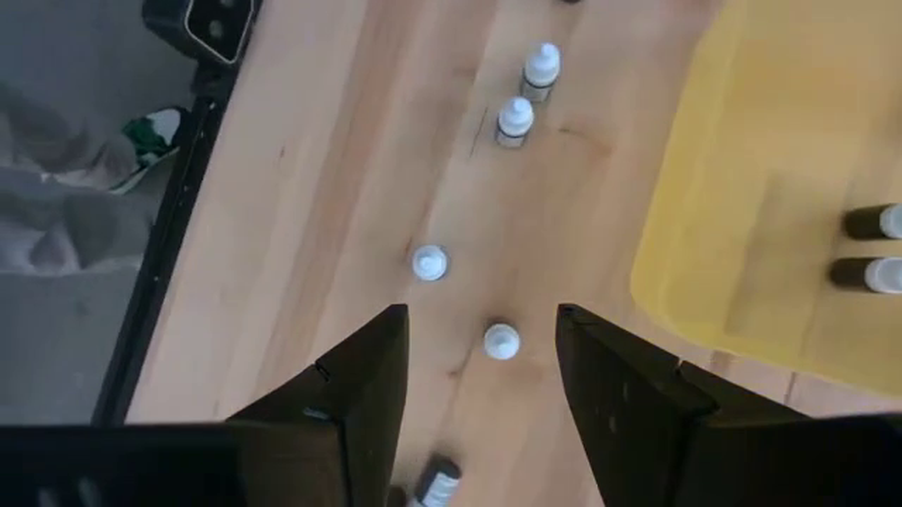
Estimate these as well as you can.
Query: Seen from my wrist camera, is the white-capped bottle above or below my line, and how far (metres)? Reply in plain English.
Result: The end-effector-frame vertical offset from the gripper line to the white-capped bottle comes out to 0.065 m down.
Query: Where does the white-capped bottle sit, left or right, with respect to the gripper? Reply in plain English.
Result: The lateral correction needed for the white-capped bottle is to the right.
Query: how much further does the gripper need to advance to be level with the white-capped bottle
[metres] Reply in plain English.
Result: The approach depth from the fingertips to the white-capped bottle is about 0.100 m.
